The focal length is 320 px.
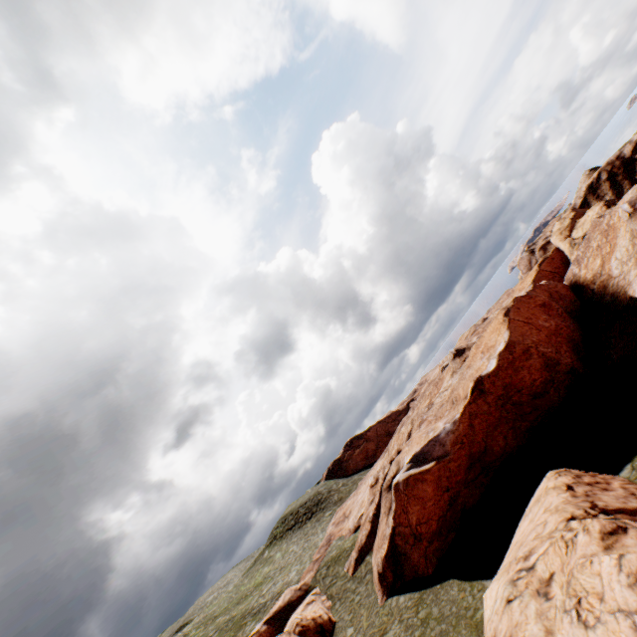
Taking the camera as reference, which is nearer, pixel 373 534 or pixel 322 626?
pixel 322 626

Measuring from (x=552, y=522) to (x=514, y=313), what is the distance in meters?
22.1

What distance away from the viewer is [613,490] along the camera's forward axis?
1575cm

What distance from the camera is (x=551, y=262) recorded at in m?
54.8

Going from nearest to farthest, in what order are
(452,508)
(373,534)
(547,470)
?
(547,470) < (452,508) < (373,534)

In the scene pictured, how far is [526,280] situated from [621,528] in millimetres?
56624

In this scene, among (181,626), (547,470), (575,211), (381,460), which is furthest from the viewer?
(181,626)

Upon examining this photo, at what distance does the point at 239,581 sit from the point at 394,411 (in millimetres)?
44190

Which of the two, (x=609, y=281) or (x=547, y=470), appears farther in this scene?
(x=609, y=281)

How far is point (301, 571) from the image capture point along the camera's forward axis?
3741 cm

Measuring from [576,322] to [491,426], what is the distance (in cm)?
2113

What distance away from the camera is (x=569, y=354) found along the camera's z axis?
100 feet

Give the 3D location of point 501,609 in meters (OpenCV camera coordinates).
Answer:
(7.04, 11.22, 12.27)

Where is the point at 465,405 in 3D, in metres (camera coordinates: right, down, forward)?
(12.09, 7.17, 26.22)

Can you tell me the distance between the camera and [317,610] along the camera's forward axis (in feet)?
86.9

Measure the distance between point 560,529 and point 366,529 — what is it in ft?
74.1

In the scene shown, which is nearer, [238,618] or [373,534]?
[373,534]

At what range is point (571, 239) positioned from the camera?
167 ft

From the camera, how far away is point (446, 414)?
3259 cm

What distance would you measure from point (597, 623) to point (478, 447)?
17.5 meters

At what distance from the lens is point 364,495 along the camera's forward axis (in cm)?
4153

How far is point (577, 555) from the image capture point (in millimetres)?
10953

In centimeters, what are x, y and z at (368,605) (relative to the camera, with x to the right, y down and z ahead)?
(378, 2160, 2395)
